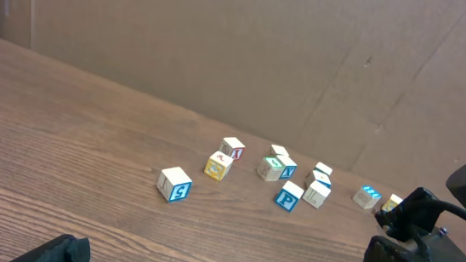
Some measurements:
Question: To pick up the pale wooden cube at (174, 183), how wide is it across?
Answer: 39 mm.

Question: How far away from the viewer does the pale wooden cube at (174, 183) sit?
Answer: 342 mm.

